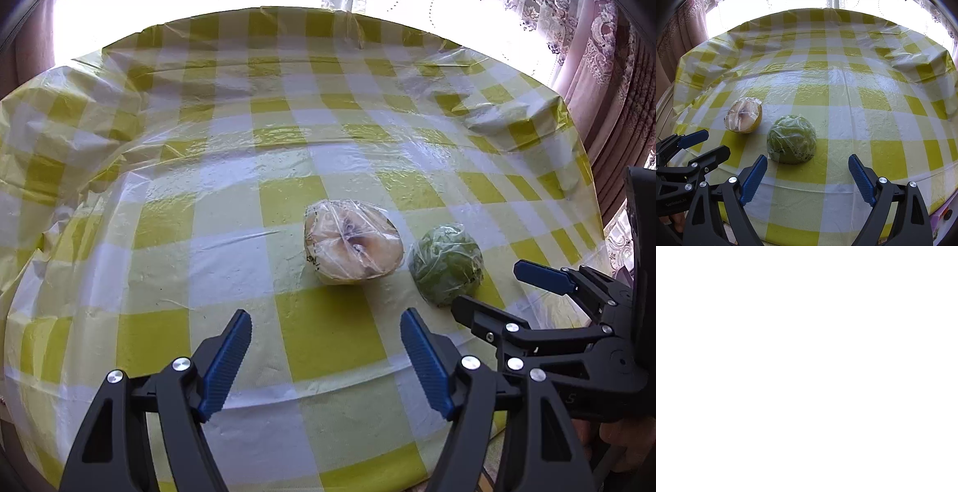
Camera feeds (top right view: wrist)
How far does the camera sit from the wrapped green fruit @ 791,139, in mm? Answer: 113mm
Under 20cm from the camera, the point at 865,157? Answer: Yes
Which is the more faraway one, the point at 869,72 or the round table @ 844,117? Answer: The point at 869,72
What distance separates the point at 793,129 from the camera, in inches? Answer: 4.6in
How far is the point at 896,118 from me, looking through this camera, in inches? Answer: 5.9in
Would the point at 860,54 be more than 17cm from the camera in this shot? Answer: Yes
